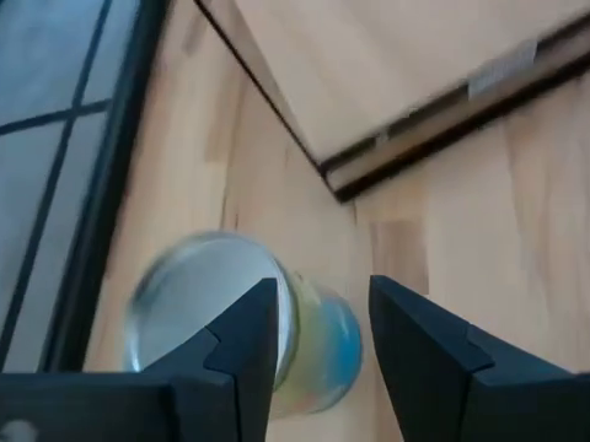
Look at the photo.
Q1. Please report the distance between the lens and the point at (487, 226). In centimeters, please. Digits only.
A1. 20.4

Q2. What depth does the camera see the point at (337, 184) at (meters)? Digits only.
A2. 0.221

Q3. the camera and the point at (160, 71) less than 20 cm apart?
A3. no

